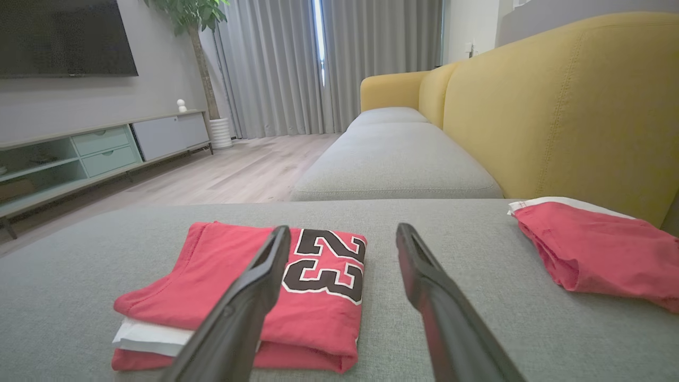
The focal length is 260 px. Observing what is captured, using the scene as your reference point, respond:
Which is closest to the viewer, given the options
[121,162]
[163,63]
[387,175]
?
[387,175]

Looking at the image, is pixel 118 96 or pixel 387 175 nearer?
pixel 387 175

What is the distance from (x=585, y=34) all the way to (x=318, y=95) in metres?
3.40

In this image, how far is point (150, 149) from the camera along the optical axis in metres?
2.17

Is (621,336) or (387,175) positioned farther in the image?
(387,175)

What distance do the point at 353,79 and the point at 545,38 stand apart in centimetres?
312.3

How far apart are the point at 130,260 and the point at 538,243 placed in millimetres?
506

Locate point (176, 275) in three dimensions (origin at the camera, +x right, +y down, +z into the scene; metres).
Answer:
(-0.171, 0.067, 0.271)

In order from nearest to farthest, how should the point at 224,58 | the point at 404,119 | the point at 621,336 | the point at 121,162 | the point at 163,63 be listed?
1. the point at 621,336
2. the point at 404,119
3. the point at 121,162
4. the point at 163,63
5. the point at 224,58

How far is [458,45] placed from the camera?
7.418ft

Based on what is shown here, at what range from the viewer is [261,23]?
3.27 meters

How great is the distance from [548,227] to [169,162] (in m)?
3.31

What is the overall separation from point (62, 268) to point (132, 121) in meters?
2.23

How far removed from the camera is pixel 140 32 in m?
2.39

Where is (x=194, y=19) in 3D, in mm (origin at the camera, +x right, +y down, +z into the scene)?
(-1562, -2079, 2736)

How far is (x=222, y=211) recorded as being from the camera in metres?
0.49

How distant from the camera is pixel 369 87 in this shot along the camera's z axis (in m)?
2.62

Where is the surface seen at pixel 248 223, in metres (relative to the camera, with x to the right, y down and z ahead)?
(-0.146, 0.018, 0.416)

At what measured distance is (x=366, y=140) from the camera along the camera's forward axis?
3.443 ft

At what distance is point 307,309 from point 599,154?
617mm

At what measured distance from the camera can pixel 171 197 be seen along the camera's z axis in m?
1.76

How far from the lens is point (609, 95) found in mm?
439

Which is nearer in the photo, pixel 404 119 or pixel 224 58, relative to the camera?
pixel 404 119
